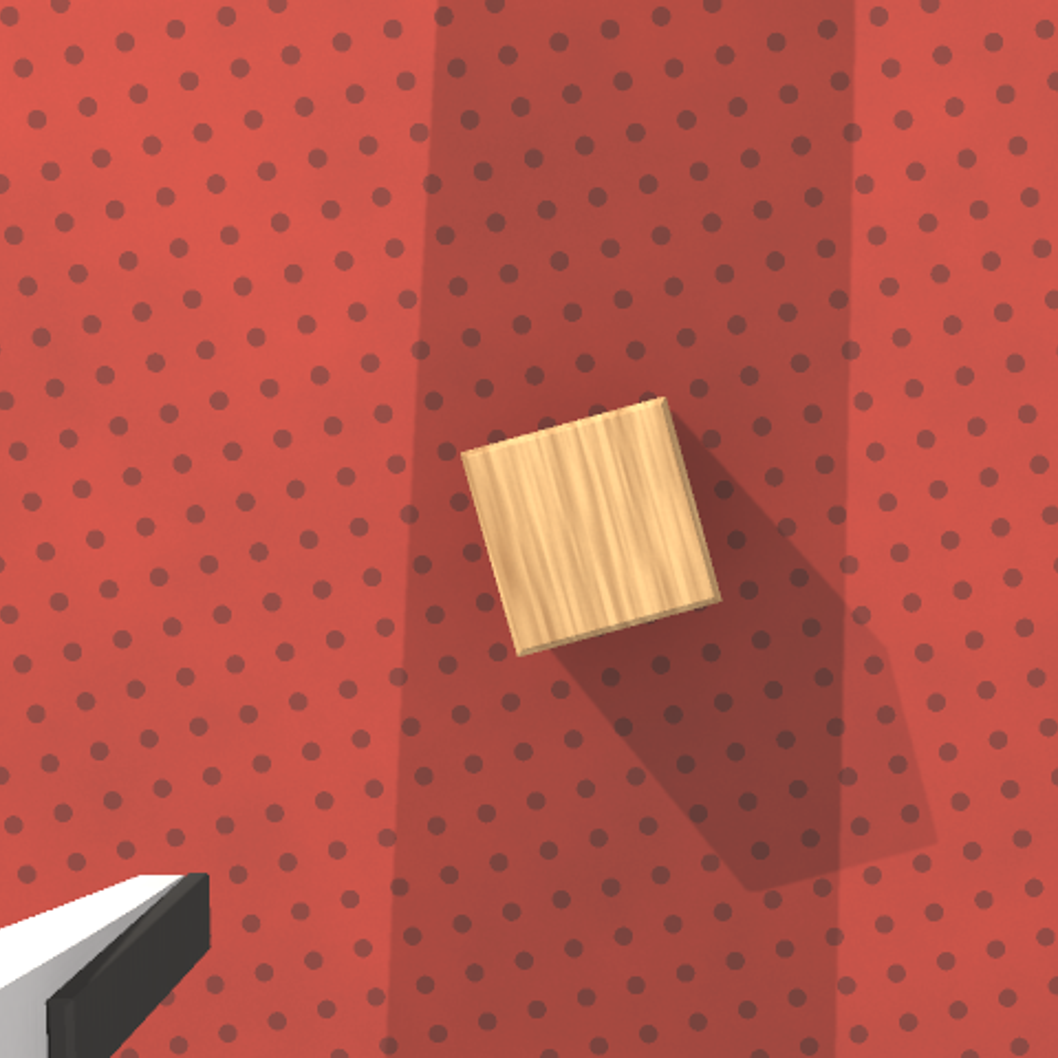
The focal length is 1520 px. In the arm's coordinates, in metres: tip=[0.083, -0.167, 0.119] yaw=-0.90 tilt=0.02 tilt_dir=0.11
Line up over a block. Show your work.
Block: at (591, 527)
Spot straight below the gripper: (683, 652)
Error right in the picture ≈ -0.019 m
Error up in the picture ≈ 0.031 m
Picture right, in the arm's axes = (cos(yaw), sin(yaw)) = (cos(-0.90), sin(-0.90)) = (0.622, -0.783)
Picture up, in the arm's axes = (-sin(yaw), cos(yaw)) = (0.783, 0.622)
Move = error right × picture right + error up × picture up = -0.019 × (0.622, -0.783) + 0.031 × (0.783, 0.622) = (0.012, 0.034) m
Target = tip + move = (0.083, -0.167) + (0.012, 0.034) = (0.095, -0.133) m
Distance to move = √(0.012² + 0.034²) = 0.036 m
Lined up to begin with (within 0.02 m)? 0.036 ≥ 0.02, so no
